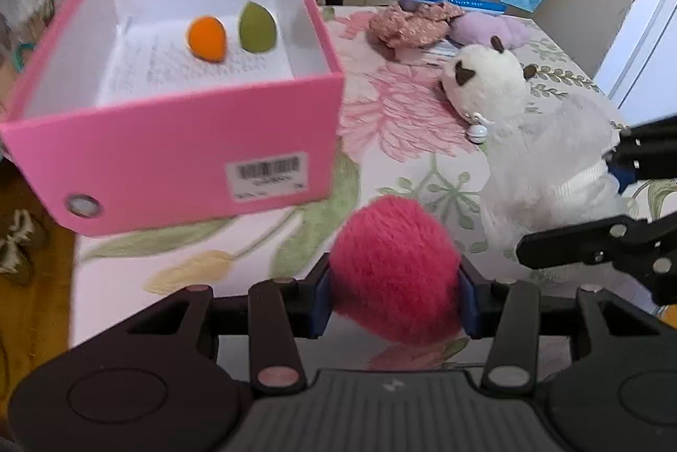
Is the pink-rimmed white box seen at (127,132) to the right of the pink plush ball or to the left of it, in the image?
(A) left
(B) right
Answer:
(A)
Is the pink plush ball narrow enough relative to a 1 inch gripper opening?
(A) Yes
(B) No
Answer:
(B)
As the frame is displayed, does the pink-rimmed white box seen at (127,132) sit down or up from the pink plush ball?
(A) up
(B) down
Answer:
(A)
